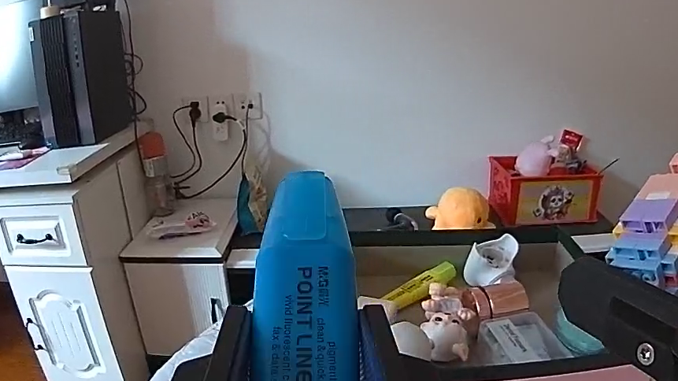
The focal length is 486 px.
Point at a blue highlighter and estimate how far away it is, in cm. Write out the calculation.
Position in the image: (302, 369)
Edges: (251, 360), (358, 360)
Size in pixels = 358 - 251 = 107 px
Actual size: about 2.4 cm
Depth = focal length * actual size / size in pixels = 486 * 2.4 / 107 = 10.9 cm
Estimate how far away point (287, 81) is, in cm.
147.0
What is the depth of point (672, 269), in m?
0.092
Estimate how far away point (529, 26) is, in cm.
136.0
